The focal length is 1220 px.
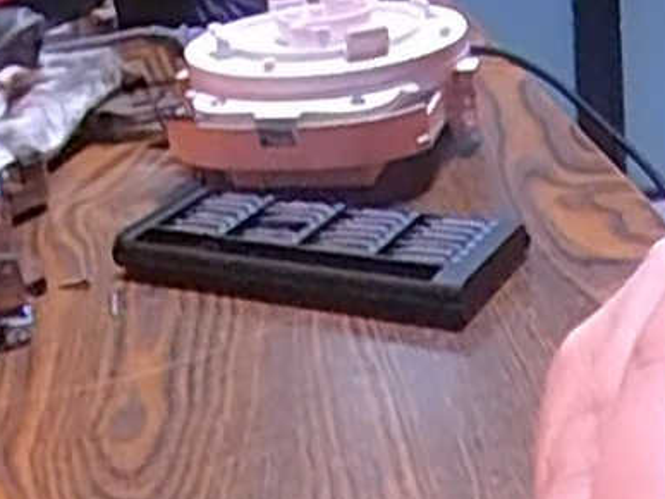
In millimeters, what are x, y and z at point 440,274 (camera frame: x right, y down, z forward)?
(39, 9, 443)

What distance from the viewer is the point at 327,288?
0.458 metres

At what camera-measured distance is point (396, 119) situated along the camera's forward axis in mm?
541

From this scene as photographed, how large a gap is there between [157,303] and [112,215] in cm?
9.8

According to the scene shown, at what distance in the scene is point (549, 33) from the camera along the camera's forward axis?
215.2 centimetres

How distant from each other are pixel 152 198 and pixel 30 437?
21.4 cm

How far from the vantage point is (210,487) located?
1.198 feet

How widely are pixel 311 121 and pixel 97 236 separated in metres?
0.108

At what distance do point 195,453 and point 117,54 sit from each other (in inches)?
16.43

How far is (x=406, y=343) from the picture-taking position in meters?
0.435

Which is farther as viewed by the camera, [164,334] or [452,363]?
[164,334]

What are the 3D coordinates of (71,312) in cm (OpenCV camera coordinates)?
(-10.1, 2.4, 48.5)

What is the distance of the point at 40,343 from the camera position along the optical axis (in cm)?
46.6

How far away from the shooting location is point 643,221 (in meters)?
0.503

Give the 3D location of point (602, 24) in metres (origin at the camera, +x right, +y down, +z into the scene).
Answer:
(0.502, -0.417, 2.230)

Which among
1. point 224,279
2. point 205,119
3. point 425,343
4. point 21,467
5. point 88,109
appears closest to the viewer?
point 21,467

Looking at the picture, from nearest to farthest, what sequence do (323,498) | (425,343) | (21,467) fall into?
(323,498), (21,467), (425,343)

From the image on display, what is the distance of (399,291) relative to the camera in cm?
44.3

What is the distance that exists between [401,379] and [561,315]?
0.231 ft

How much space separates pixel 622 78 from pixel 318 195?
75.25 inches

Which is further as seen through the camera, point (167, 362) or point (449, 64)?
point (449, 64)

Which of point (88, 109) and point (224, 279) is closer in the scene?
point (224, 279)

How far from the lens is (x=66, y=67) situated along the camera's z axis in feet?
2.318
